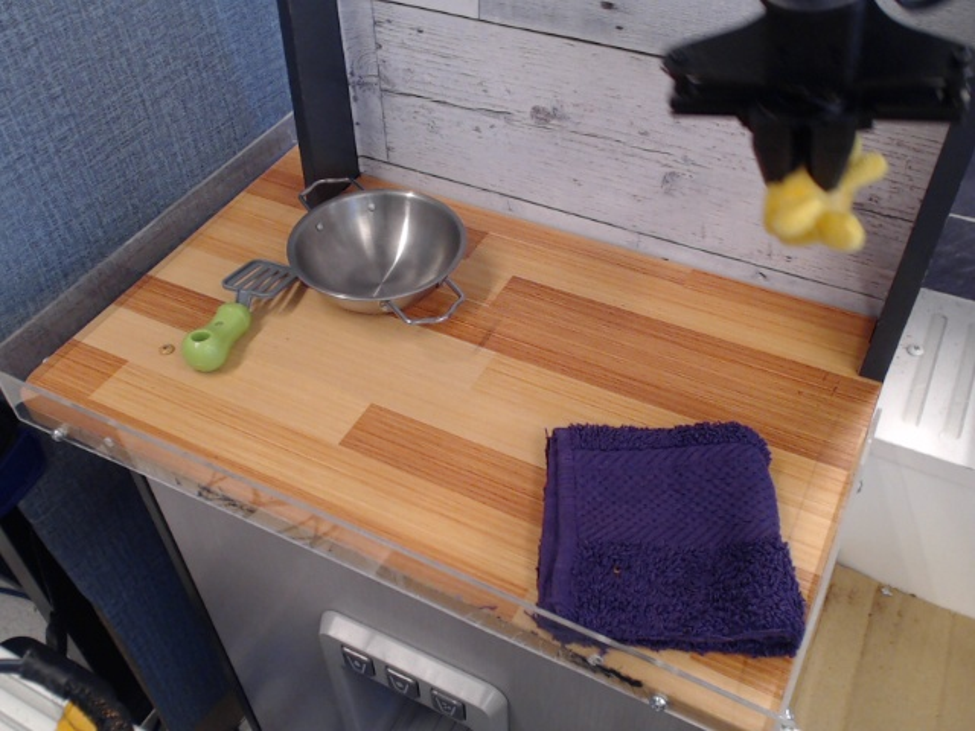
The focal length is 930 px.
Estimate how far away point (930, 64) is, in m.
0.31
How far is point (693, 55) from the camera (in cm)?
33.7
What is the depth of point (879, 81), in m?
0.31
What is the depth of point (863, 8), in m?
0.32
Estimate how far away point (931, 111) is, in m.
0.33
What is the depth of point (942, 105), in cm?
32.1
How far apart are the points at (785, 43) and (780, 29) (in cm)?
0.7
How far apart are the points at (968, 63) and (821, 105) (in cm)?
4.9
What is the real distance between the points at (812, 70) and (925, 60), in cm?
3.6
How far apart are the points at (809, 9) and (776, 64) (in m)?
0.04
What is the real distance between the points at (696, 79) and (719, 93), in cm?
1.2
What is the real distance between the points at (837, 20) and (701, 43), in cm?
5.9
